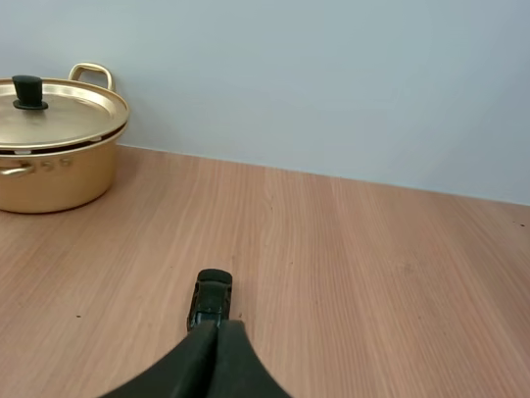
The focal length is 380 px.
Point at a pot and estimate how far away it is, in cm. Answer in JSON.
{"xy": [31, 140], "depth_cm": 29.7}
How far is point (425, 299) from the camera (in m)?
0.329
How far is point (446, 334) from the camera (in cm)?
30.0
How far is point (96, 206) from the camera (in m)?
0.364
